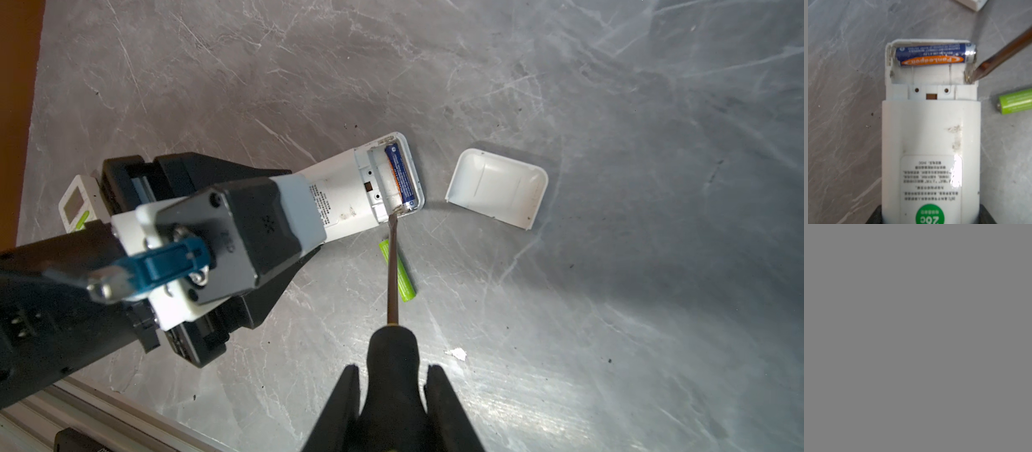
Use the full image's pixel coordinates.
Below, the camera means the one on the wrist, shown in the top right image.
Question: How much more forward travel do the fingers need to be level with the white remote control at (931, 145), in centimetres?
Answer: 0.6 centimetres

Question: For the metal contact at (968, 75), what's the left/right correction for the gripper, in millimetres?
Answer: right: 23 millimetres

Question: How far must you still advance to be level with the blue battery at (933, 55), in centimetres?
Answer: 3.1 centimetres

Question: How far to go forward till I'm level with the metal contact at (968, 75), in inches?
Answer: 1.1 inches

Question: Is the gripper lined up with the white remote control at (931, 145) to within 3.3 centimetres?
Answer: no

